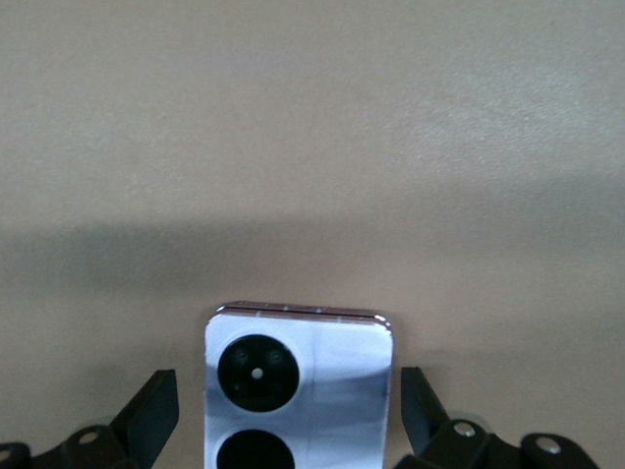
Check whether the distance from the camera to the phone at (298, 387) exceeds 0.07 m.
=> yes
How far is pixel (499, 137) from where the picture was taken? (Unit: meters) Digits only.
=> 0.142
Between pixel (545, 127) and pixel (455, 156), how far is it? (Unit: meters) Digits only.
=> 0.035
Please tell me the depth of pixel (240, 286) as seen from the camera. (Unit: meters) Digits only.
=> 0.156
Looking at this photo, would you say pixel (60, 355) is nearer to the camera than pixel (377, 330)?
=> no
depth of pixel (455, 156)
(Unit: meters) Digits only.
=> 0.144
Depth estimate for pixel (254, 31), please. (Unit: meters) Digits only.
=> 0.144
